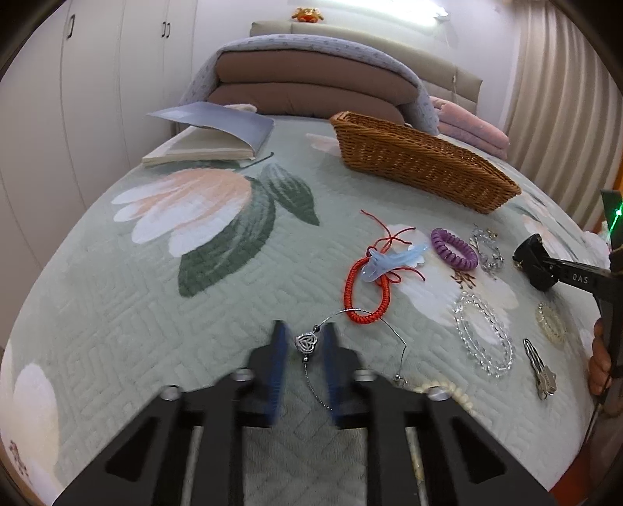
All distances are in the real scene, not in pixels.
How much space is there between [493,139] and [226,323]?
174.3 centimetres

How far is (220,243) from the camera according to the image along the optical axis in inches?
6.71

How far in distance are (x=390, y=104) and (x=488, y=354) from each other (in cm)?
77.9

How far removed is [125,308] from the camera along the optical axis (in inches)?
4.66

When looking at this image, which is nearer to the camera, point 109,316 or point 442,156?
point 109,316

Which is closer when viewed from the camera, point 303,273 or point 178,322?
point 178,322

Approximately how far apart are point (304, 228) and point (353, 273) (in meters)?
0.062

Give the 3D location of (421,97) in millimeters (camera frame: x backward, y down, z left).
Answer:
(-595, -574, -388)

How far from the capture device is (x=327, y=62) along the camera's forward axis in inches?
19.93

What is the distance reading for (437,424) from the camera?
0.162 feet

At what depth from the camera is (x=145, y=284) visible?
0.133m

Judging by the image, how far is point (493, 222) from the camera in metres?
0.268

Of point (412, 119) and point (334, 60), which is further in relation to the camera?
point (412, 119)

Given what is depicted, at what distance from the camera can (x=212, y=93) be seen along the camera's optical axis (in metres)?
0.538

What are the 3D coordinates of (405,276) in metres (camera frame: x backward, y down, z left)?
(-0.165, 0.008, -0.072)

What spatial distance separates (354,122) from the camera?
1.221 feet

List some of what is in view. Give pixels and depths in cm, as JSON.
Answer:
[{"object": "pale blue hair clip", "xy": [393, 260], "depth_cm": 16.1}]

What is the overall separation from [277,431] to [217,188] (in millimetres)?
225
